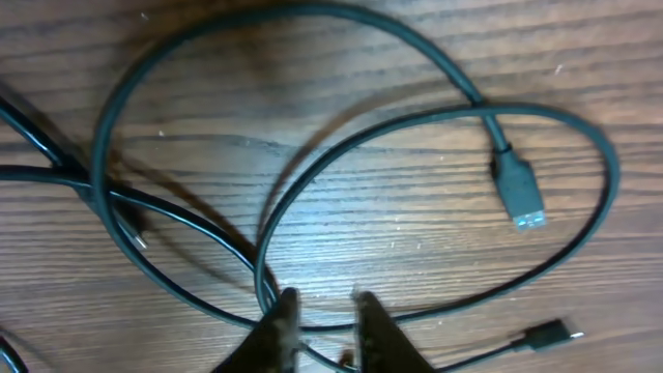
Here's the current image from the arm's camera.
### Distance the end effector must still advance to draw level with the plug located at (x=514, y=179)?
Approximately 1.8 inches.

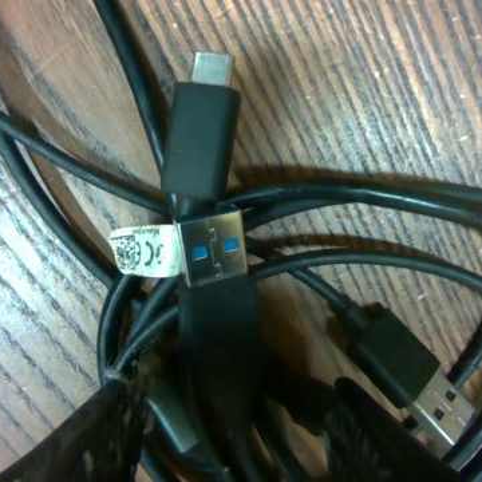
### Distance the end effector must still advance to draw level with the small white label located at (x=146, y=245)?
Approximately 0.4 inches.

